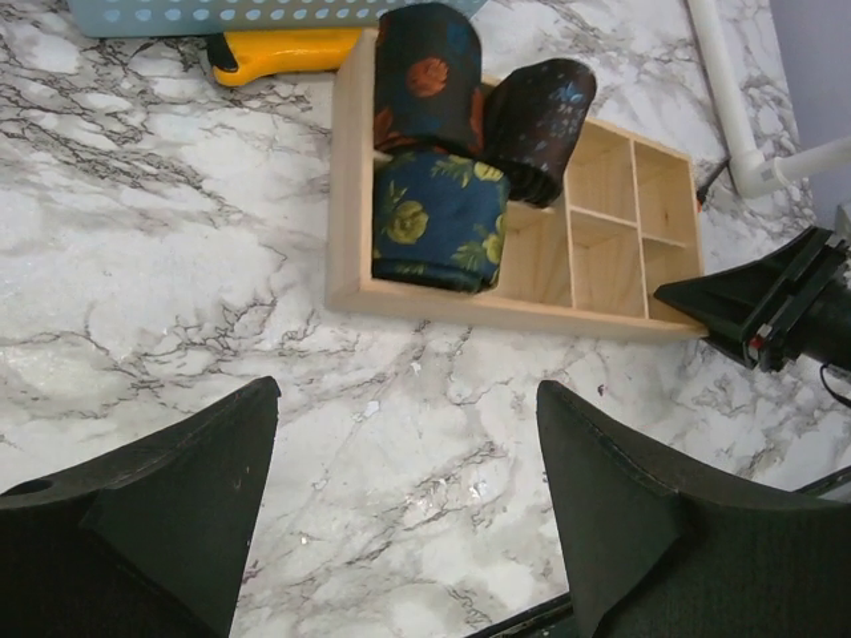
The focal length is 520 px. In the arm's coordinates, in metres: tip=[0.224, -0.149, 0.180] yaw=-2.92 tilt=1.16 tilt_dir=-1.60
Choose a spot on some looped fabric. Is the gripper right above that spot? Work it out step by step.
Looped fabric: at (439, 202)
Going straight down, the gripper lands at: (266, 416)
Error right in the image ~ 0.061 m
Error up in the image ~ 0.108 m
Image right, in the arm's axes = (cos(yaw), sin(yaw)) = (cos(-2.92), sin(-2.92)) = (-0.976, -0.220)
Image up, in the arm's axes = (-sin(yaw), cos(yaw)) = (0.220, -0.976)
Move = error right * image right + error up * image up = 0.061 * (-0.976, -0.220) + 0.108 * (0.220, -0.976) = (-0.036, -0.119) m
Goal = tip + move = (0.224, -0.149) + (-0.036, -0.119) = (0.188, -0.268) m
Distance to move = sqrt((-0.036)**2 + (-0.119)**2) = 0.124 m
Lined up (within 0.02 m)? 0.124 >= 0.02, so no
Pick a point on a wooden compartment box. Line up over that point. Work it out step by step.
Wooden compartment box: at (587, 259)
Going straight down, the gripper lands at: (266, 416)
Error right in the image ~ 0.247 m
Error up in the image ~ 0.133 m
Image right, in the arm's axes = (cos(yaw), sin(yaw)) = (cos(-2.92), sin(-2.92)) = (-0.976, -0.220)
Image up, in the arm's axes = (-sin(yaw), cos(yaw)) = (0.220, -0.976)
Move = error right * image right + error up * image up = 0.247 * (-0.976, -0.220) + 0.133 * (0.220, -0.976) = (-0.212, -0.184) m
Goal = tip + move = (0.224, -0.149) + (-0.212, -0.184) = (0.012, -0.333) m
Distance to move = sqrt((-0.212)**2 + (-0.184)**2) = 0.281 m
Lined up before moving (within 0.02 m)? 0.281 >= 0.02, so no
